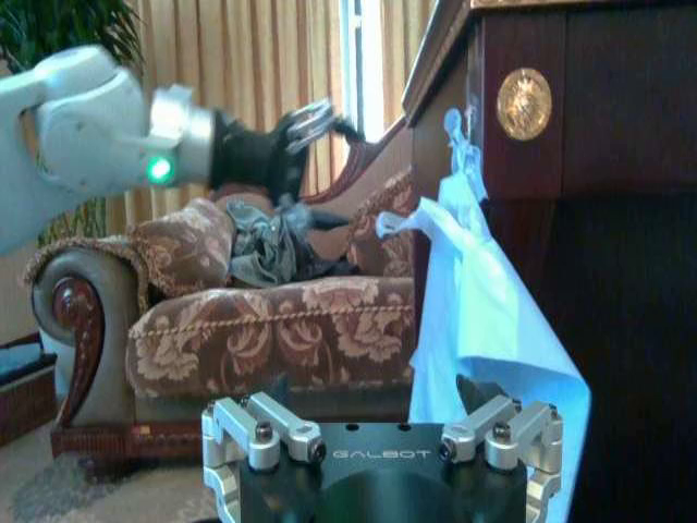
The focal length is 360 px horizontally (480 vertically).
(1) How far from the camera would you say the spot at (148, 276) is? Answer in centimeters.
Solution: Looks like 115.8 cm.
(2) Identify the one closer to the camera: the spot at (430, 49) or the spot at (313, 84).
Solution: The spot at (430, 49) is closer.
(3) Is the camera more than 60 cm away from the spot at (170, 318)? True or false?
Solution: True.
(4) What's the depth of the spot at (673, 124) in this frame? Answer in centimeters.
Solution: I'd estimate 29.6 cm.
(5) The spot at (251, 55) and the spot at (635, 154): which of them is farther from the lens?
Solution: The spot at (251, 55) is the farther one.
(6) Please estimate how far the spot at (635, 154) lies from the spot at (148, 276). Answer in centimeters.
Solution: Just about 125.7 cm.
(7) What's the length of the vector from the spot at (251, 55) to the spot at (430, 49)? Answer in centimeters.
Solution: Close to 234.6 cm.
